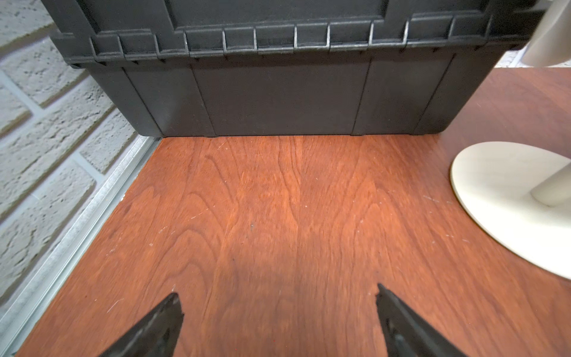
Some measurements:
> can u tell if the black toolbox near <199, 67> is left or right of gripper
left
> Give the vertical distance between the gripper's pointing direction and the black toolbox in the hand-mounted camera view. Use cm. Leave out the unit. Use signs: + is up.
9.4
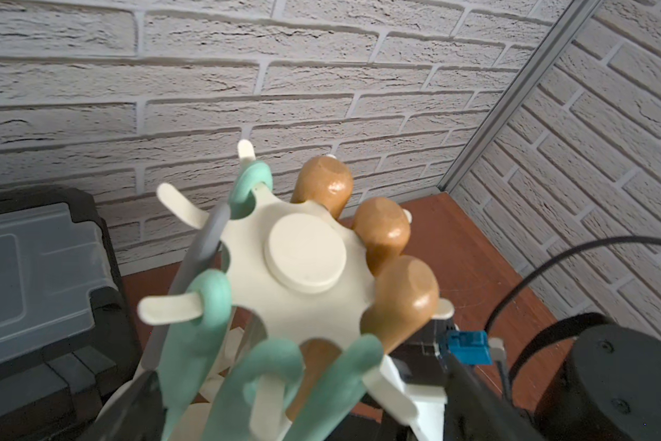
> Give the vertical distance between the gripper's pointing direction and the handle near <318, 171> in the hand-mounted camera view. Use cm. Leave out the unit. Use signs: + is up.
2.7
